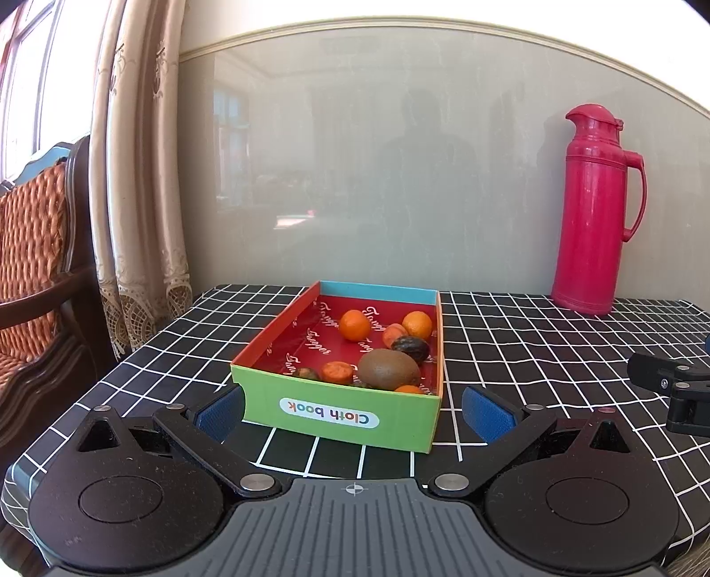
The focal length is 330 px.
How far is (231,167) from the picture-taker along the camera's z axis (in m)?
0.612

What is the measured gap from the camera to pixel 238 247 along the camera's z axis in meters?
0.669

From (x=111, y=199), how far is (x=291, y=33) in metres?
0.483

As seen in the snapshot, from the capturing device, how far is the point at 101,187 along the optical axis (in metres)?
0.477

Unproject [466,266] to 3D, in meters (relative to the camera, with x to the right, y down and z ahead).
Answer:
(0.217, -0.079, 0.622)

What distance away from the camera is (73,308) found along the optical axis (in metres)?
0.539

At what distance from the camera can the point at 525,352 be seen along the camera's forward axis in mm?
385

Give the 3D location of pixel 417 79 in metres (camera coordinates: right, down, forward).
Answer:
(0.117, -0.426, 0.508)

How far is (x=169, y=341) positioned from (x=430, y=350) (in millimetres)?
343

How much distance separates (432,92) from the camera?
514 mm

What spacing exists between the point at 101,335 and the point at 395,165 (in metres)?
0.748

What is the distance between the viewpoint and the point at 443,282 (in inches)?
25.16

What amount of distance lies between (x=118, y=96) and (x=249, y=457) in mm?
666

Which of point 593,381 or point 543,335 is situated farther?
point 543,335

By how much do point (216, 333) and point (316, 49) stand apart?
0.560m

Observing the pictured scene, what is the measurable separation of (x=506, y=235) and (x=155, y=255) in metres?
0.715

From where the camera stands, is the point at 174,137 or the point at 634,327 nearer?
the point at 634,327

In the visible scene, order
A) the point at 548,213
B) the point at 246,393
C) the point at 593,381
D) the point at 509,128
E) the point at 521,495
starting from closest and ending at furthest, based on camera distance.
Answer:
the point at 521,495, the point at 246,393, the point at 593,381, the point at 509,128, the point at 548,213

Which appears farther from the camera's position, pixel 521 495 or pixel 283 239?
pixel 283 239

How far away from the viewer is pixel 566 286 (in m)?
0.520

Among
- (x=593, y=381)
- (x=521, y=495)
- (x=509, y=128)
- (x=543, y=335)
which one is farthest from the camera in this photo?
(x=509, y=128)

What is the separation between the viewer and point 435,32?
1.518 feet

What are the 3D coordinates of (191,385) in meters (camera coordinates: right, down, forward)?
(-0.174, 0.084, 0.316)
